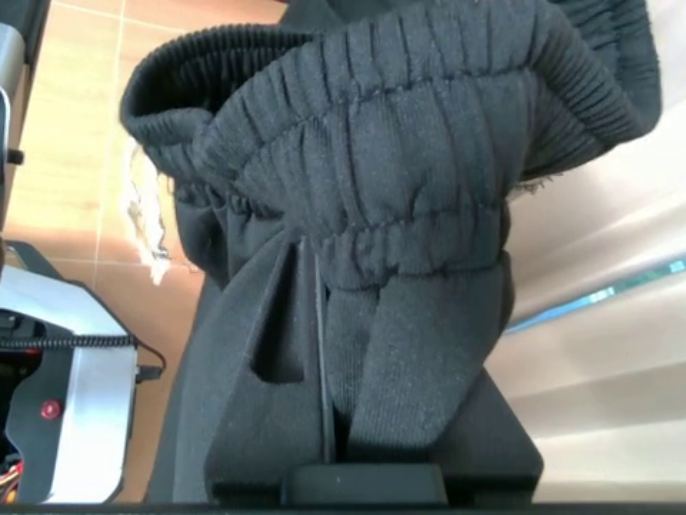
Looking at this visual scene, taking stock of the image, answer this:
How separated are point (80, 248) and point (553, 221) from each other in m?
1.033

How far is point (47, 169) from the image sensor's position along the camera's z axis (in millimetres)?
1072

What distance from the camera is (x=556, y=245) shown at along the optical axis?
890 mm

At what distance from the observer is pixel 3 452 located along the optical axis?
71.2cm

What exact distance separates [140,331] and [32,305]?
1.056ft

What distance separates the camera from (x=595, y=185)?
0.805 m

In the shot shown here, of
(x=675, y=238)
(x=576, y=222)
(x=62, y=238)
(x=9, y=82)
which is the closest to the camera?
(x=9, y=82)

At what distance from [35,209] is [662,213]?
124.6cm

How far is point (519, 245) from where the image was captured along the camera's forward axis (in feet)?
3.168

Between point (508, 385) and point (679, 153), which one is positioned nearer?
point (679, 153)

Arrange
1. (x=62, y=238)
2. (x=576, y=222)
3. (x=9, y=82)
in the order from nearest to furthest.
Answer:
(x=9, y=82)
(x=576, y=222)
(x=62, y=238)

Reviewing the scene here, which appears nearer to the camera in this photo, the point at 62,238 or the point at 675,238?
the point at 675,238

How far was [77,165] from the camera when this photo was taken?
1.112 m

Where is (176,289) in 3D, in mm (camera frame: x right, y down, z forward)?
(-418, 81, 1120)

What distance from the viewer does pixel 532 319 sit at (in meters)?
0.878

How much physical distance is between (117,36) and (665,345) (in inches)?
59.30

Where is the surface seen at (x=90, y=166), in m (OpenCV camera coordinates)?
(-0.650, -0.234, 1.126)

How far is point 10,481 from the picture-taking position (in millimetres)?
700

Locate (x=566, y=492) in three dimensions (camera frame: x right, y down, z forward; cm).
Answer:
(40.2, 42.5, 85.2)

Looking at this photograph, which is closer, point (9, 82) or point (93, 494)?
point (9, 82)

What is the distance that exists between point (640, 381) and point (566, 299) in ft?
0.533

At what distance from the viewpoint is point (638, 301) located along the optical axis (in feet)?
2.329

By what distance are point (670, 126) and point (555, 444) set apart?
54.7 centimetres
